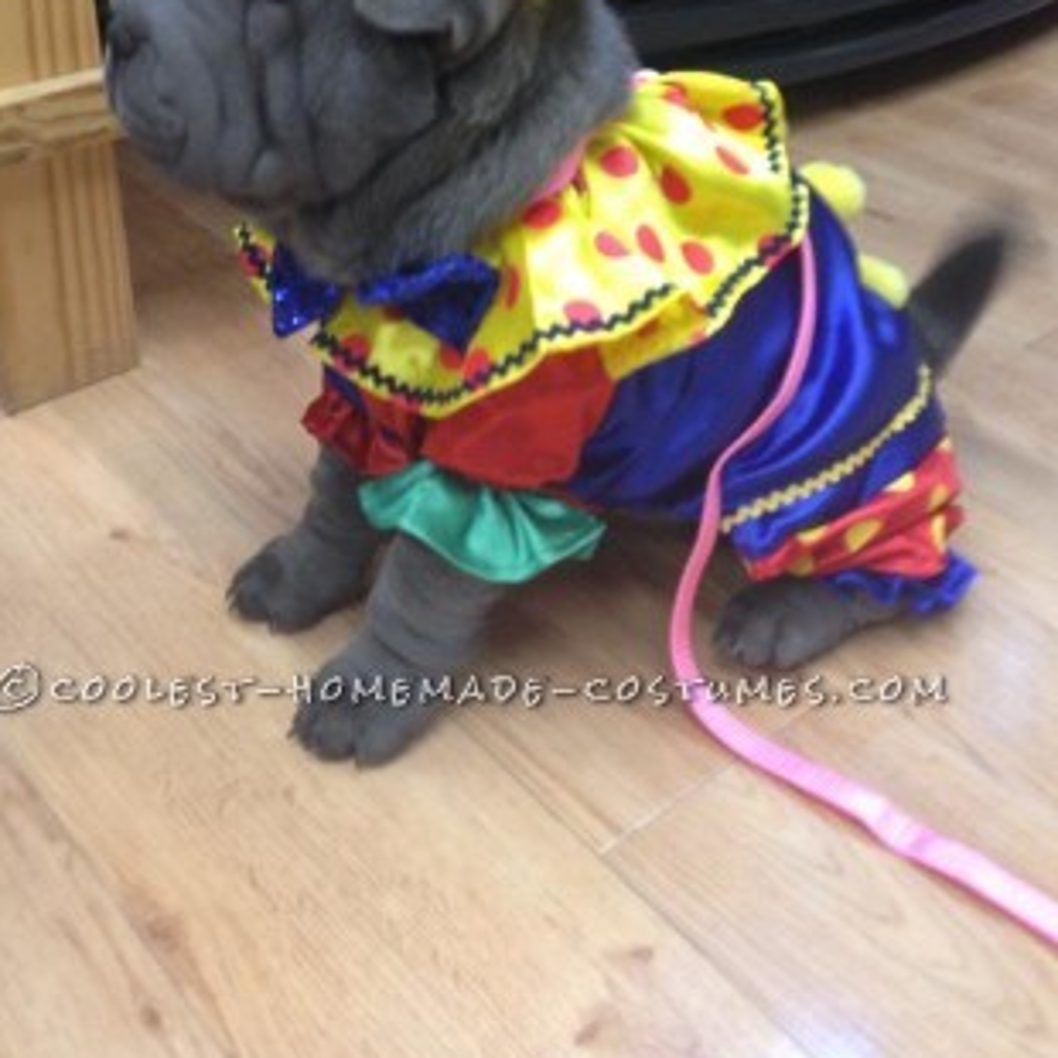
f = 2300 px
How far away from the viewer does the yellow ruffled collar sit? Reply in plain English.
Looks like 80 cm.

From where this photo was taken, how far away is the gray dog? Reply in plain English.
Roughly 79 cm.

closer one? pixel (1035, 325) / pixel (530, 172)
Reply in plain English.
Should be pixel (530, 172).

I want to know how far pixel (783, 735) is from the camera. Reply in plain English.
Approximately 90 cm.

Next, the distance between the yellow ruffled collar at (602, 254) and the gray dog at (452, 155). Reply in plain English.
Best guess: 6 cm.

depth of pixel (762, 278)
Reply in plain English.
86 cm, roughly.

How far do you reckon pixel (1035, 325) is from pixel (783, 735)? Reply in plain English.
The distance is about 36 cm.

